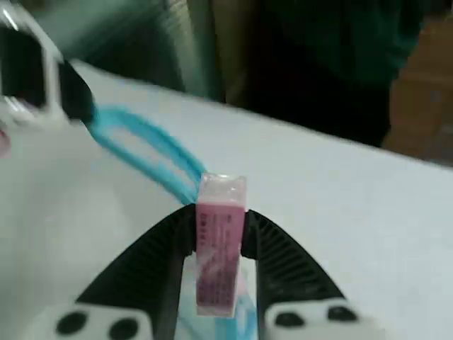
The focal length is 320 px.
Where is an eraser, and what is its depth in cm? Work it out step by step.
Position in the image: (215, 273)
Opposite edges: (196, 243), (241, 247)
Span in the image = sqrt((241 - 196)^2 + (247 - 243)^2) = 45 px
Actual span ≈ 1.8 cm
Distance from the camera = focal length * actual span / span in the image = 320 * 1.8 / 45 = 12.8 cm
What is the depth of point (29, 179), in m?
0.446
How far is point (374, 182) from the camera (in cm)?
39.8
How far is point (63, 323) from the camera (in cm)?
7.2
